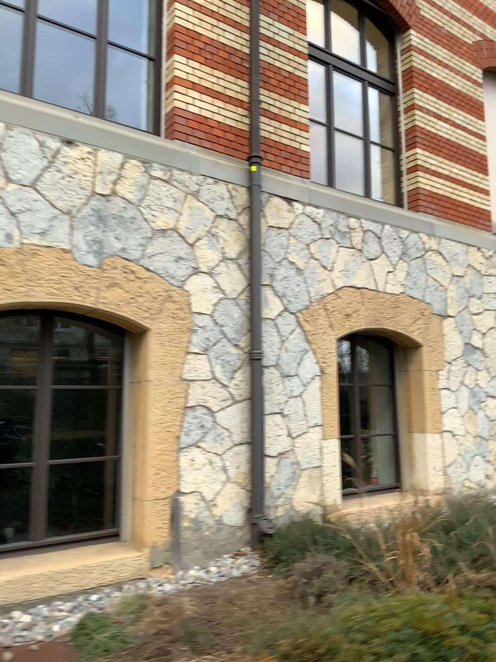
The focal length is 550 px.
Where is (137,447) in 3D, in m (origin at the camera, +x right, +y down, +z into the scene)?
(-0.85, 0.95, 4.23)

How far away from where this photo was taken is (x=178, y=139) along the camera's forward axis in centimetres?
472

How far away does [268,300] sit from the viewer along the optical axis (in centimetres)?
491

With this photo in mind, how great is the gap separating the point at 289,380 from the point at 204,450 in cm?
107

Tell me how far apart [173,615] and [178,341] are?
193 cm

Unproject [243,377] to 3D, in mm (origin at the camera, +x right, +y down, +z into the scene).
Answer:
(-35, 456, 4664)

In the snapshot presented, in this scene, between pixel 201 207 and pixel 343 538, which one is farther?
pixel 201 207

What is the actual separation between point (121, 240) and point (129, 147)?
763mm

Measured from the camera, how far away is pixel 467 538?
12.1ft

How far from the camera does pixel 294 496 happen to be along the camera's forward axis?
4906 mm

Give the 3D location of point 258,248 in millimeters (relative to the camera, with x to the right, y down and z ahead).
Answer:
(100, -666, 4844)

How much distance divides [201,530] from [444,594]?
3.01 metres

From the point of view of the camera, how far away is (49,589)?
359 centimetres

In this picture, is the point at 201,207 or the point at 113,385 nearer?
the point at 113,385

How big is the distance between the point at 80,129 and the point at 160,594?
334 cm

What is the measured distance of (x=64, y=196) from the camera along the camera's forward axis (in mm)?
3957

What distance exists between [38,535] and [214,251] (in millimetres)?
2562

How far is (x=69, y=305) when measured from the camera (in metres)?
3.88

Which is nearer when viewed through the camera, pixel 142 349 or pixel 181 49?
pixel 142 349

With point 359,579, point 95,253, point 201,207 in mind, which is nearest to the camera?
point 359,579

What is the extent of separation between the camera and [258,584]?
3770 millimetres

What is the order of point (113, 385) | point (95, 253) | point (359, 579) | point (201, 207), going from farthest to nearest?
point (201, 207), point (113, 385), point (95, 253), point (359, 579)

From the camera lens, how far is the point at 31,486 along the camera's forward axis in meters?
3.97
